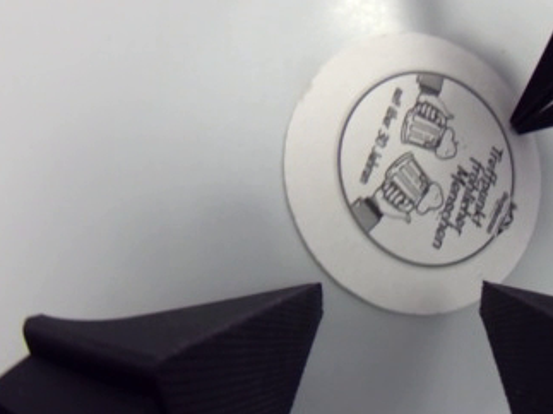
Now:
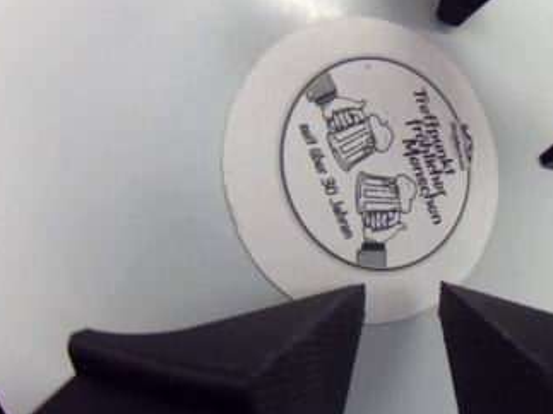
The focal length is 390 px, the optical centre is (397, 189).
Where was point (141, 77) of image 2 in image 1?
out of view
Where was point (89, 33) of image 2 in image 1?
out of view
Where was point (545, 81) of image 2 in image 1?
out of view
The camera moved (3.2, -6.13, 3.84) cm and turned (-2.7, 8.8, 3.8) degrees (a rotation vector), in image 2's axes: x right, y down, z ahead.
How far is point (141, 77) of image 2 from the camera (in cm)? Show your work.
Match in image 1: out of view, so can't triangulate
Depth: about 8.8 cm
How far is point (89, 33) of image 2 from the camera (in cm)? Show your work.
Match in image 1: out of view, so can't triangulate
Depth: about 7.9 cm
